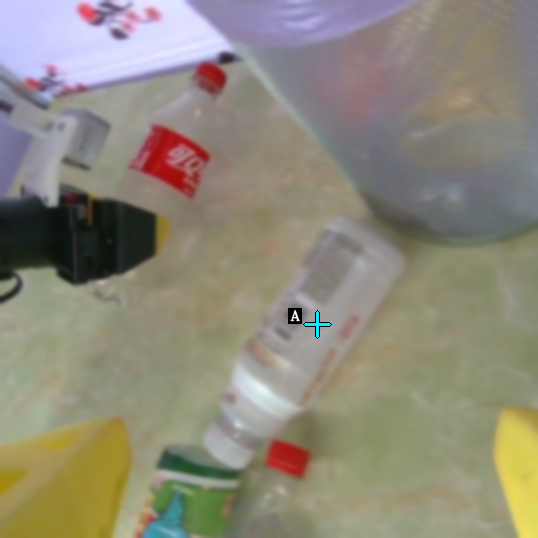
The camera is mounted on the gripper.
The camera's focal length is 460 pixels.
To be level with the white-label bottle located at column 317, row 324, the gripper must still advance 20.4 cm.
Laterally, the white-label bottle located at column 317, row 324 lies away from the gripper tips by 0.9 cm to the right.
